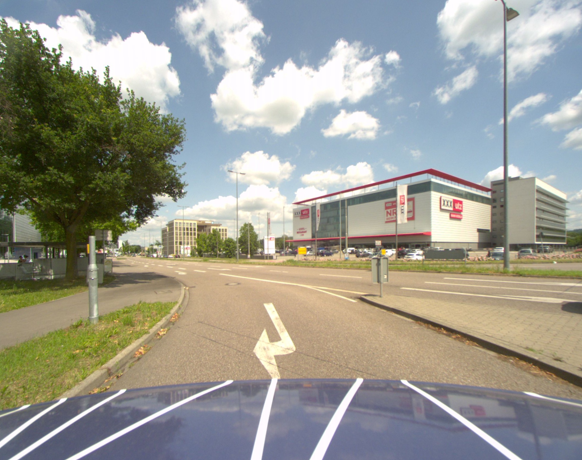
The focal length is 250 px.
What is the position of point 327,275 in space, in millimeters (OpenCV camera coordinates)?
(2203, 2819, 15645)

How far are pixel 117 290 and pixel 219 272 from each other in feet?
32.6

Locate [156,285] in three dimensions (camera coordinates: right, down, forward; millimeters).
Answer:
(-6707, 2778, 11925)

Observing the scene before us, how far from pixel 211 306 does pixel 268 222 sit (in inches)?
2061

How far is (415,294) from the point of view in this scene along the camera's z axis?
8.86m

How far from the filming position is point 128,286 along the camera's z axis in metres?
11.7

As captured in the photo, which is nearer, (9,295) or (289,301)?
(289,301)

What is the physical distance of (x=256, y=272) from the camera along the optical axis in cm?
1900

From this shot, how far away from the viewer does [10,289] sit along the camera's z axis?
37.5 ft

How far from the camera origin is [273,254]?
2706 inches

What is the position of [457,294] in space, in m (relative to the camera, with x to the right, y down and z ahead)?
(5.45, 2.16, 8.58)

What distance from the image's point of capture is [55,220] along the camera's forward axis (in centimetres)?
1285

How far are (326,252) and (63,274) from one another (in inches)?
2360

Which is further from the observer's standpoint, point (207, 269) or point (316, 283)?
point (207, 269)

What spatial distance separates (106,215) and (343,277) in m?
15.5

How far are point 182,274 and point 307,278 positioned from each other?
38.0 ft

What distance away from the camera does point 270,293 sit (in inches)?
382

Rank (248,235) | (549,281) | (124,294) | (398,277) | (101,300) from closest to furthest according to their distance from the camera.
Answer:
(101,300) < (124,294) < (549,281) < (398,277) < (248,235)

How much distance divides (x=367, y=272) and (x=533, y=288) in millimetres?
7846

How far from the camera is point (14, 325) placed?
18.3 ft

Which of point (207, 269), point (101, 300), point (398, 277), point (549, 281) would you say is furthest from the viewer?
point (207, 269)

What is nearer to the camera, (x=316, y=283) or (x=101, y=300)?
(x=101, y=300)

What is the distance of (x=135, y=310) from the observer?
22.0 feet
